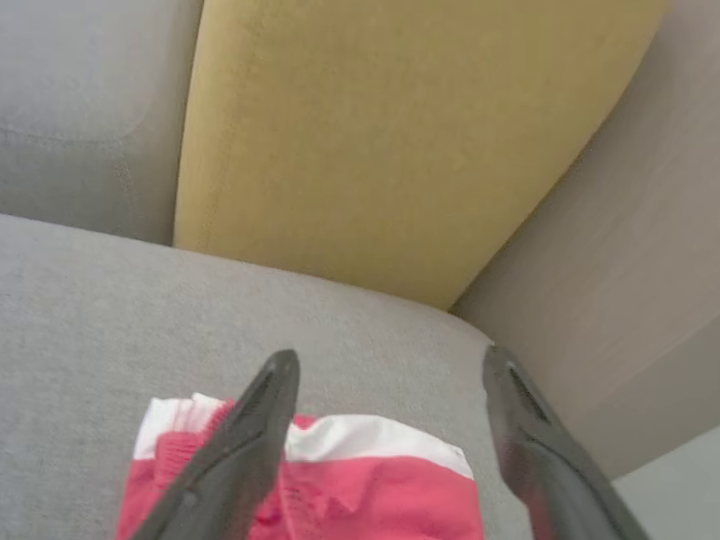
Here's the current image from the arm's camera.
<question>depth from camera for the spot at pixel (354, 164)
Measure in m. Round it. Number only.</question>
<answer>0.36</answer>
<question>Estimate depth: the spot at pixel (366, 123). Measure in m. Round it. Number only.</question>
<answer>0.34</answer>
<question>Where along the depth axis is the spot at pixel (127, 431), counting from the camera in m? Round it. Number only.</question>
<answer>0.20</answer>
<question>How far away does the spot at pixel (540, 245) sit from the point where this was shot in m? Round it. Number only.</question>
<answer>0.46</answer>
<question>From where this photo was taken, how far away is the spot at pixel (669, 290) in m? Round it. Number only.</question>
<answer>0.34</answer>
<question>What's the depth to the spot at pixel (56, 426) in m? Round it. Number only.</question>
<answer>0.19</answer>
